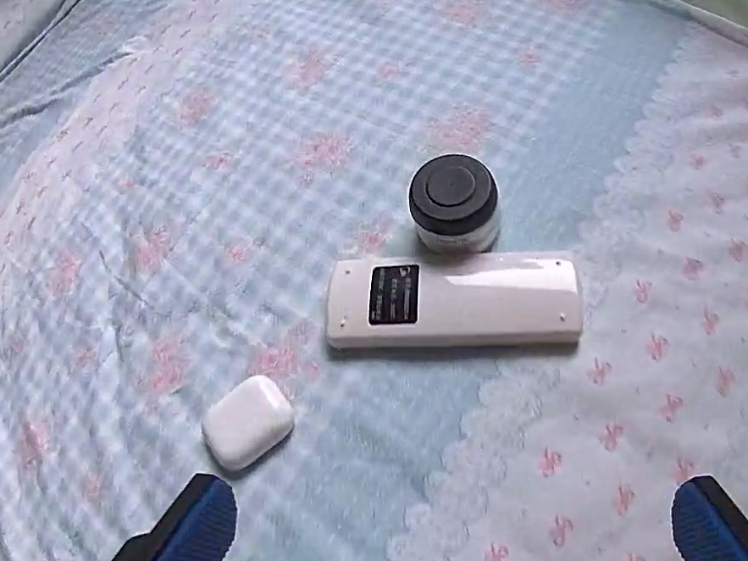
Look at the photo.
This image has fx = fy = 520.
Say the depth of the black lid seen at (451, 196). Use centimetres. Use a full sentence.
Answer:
The black lid seen at (451, 196) appears at a camera distance of 29.8 cm.
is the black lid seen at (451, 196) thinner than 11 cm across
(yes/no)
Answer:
Yes
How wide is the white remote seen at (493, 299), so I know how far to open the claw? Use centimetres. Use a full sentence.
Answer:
The white remote seen at (493, 299) is roughly 5.4 cm across.
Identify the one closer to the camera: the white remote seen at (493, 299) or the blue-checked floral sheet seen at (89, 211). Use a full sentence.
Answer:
Comparing the white remote seen at (493, 299) and the blue-checked floral sheet seen at (89, 211), the smaller distance from the camera belongs to the white remote.
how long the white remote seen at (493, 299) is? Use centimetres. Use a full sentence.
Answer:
In real life, the white remote seen at (493, 299) is about 15.3 cm long.
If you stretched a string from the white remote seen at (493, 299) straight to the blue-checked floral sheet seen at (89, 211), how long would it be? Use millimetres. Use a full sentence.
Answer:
Between the white remote seen at (493, 299) and the blue-checked floral sheet seen at (89, 211), the distance is 384 mm.
